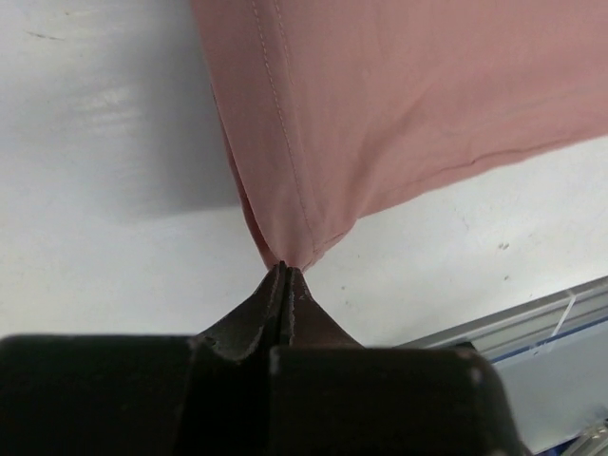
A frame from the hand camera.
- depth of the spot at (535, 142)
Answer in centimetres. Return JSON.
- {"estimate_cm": 20.3}
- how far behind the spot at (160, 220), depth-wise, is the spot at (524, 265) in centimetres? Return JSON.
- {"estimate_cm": 11.8}
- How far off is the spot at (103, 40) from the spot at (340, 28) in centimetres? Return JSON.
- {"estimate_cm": 8.1}
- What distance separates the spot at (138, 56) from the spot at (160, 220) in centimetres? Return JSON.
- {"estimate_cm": 6.8}
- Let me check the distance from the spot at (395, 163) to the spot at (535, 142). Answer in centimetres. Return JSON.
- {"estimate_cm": 8.8}
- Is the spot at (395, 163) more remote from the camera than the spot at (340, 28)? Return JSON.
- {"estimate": true}
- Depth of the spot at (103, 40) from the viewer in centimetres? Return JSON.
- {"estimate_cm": 11.8}
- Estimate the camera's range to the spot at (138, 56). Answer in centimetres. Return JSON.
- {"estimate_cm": 12.3}
